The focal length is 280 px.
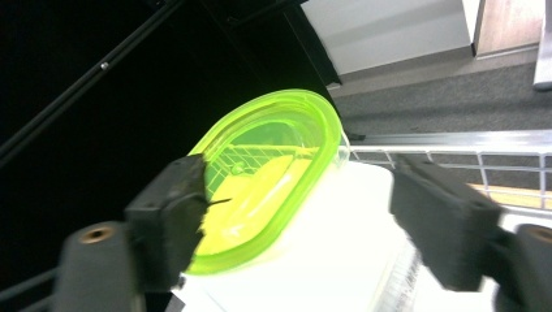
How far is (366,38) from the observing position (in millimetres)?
1608

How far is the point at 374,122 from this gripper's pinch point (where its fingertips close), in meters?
1.535

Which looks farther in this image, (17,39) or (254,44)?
(254,44)

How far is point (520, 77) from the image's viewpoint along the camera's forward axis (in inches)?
48.56

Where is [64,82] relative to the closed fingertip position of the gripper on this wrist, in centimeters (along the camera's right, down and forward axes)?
(-68.7, -24.2, 78.9)

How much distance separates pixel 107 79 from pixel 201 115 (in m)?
0.385

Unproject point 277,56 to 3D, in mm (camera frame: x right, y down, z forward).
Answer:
(11, -460, 1310)

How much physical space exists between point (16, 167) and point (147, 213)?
3.440 feet

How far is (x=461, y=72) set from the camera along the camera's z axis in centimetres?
142.7

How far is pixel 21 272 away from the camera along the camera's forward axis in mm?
860

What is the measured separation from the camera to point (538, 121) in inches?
42.57

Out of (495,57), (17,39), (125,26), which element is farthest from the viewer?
(495,57)

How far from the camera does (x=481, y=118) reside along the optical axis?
121.5cm

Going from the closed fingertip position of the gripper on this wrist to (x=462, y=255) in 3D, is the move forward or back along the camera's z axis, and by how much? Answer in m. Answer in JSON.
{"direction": "back", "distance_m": 0.044}

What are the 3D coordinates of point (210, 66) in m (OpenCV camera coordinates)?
(-0.293, -0.399, 1.268)

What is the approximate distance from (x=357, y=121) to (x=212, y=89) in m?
0.829

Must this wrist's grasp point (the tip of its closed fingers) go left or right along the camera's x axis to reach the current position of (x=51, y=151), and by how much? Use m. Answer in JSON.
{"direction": "left", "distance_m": 0.711}

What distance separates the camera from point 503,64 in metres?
1.322

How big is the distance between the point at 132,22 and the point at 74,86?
32.1 centimetres

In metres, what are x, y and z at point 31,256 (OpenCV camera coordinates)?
(-0.757, 0.315, 0.874)

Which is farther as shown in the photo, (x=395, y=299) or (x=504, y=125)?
(x=504, y=125)

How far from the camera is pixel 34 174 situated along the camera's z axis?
0.855m

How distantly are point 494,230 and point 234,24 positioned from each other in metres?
1.333

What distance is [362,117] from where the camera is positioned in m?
1.615

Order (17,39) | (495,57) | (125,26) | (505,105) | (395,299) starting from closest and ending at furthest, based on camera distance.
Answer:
(395,299)
(17,39)
(125,26)
(505,105)
(495,57)

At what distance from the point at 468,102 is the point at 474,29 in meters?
0.413

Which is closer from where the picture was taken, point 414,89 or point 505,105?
point 505,105
